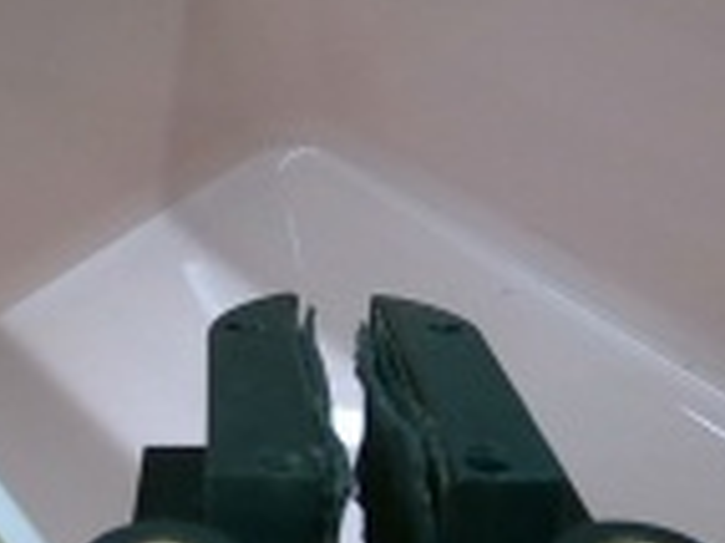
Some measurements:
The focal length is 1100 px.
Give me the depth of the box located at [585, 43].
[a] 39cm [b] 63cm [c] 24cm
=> c
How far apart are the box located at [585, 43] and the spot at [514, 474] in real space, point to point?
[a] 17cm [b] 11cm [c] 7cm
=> a
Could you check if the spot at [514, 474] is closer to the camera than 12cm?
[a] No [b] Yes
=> b
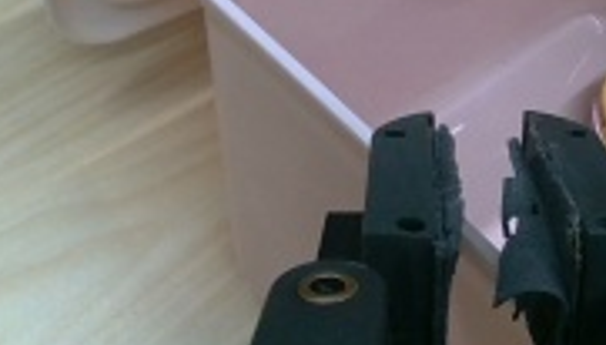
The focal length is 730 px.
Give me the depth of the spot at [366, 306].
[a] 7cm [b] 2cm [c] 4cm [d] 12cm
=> a
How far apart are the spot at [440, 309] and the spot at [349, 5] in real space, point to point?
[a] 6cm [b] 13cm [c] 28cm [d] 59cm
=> b
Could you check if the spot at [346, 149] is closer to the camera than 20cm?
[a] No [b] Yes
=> b
